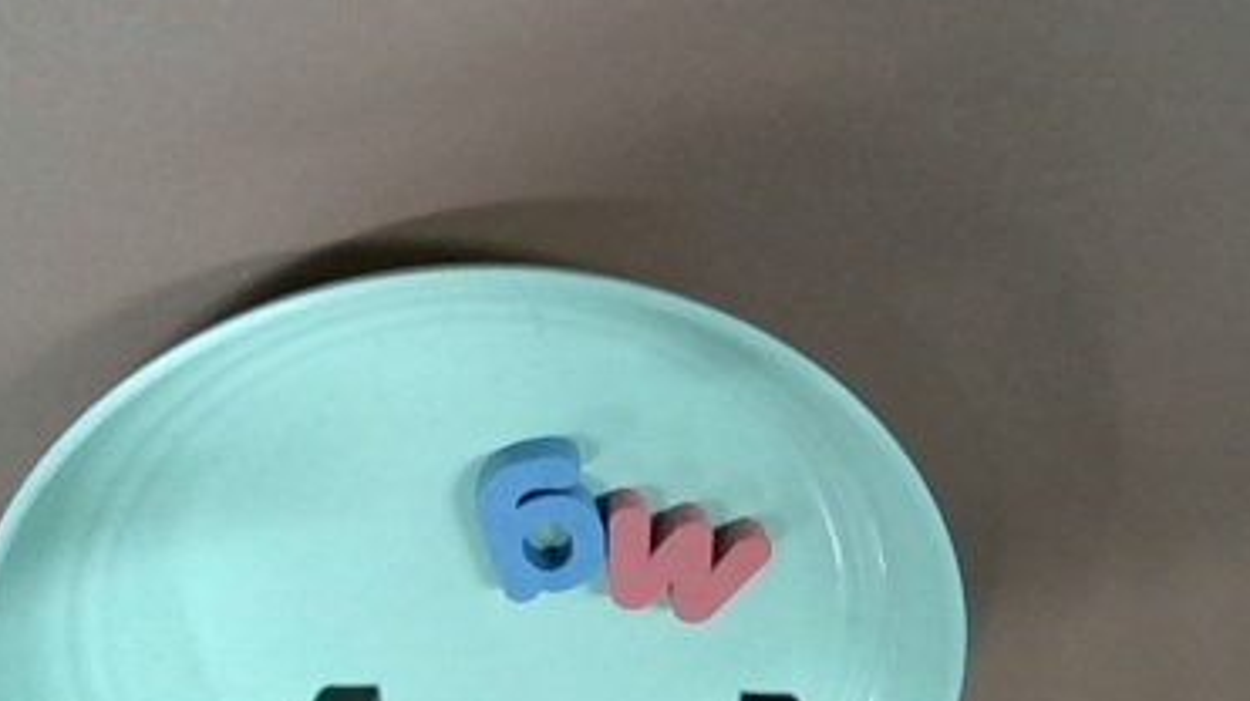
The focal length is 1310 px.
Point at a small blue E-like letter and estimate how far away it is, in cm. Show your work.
Position in the image: (544, 537)
Edge pixels: (519, 443), (558, 589)
Size in pixels = √((558 - 519)² + (589 - 443)²) = 151 px
Real size ≈ 3.2 cm
Distance from the camera = focal length × real size / size in pixels = 1310 × 3.2 / 151 = 27.8 cm
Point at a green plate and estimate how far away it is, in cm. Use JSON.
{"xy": [244, 537], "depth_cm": 26.6}
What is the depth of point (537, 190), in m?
0.246
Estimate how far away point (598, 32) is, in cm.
23.4
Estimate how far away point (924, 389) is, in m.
0.276
